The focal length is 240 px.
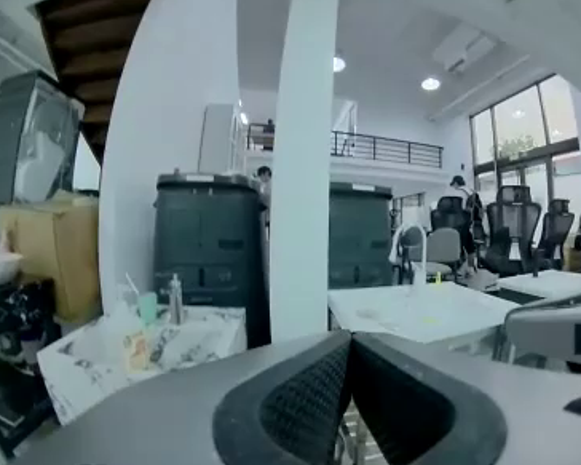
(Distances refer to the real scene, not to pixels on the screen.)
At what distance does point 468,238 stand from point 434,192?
4169 millimetres

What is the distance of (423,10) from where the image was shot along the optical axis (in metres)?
2.55

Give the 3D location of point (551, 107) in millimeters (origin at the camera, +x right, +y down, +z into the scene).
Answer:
(4899, -2414, 2549)

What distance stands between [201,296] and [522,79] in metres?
6.34

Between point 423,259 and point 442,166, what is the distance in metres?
6.35

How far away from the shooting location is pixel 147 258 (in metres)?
1.33

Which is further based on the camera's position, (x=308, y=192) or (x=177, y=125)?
(x=177, y=125)

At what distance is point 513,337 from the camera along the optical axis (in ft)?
0.35

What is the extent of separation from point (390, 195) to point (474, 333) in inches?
31.77

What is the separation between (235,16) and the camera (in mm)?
2428

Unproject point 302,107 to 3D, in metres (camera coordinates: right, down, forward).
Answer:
(0.031, -0.467, 0.840)

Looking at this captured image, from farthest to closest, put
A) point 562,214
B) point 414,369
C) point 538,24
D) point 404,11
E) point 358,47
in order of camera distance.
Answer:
point 358,47 → point 404,11 → point 562,214 → point 538,24 → point 414,369

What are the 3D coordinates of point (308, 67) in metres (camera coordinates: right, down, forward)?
(0.047, -0.649, 0.833)

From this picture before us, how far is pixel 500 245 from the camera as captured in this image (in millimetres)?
1628

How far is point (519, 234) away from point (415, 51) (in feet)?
14.04

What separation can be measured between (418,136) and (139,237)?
6.79m

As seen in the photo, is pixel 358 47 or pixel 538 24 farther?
pixel 358 47

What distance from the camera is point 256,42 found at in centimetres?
361.3

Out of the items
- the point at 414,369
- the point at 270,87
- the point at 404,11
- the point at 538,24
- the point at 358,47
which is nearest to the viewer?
the point at 414,369

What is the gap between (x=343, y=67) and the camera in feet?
15.02

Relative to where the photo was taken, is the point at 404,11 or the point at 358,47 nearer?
the point at 404,11

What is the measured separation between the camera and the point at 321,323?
88.2cm

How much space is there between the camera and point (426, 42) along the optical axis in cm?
325.5
